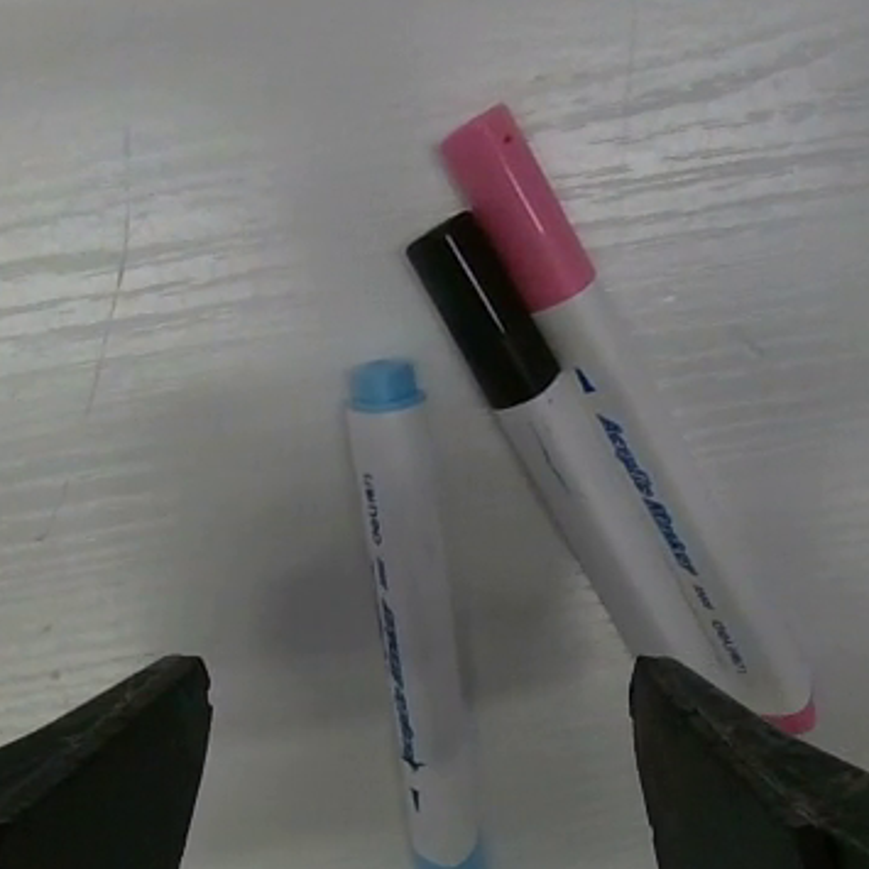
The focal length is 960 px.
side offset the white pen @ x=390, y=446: Left: 0.5 centimeters
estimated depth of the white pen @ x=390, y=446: 16.0 centimeters
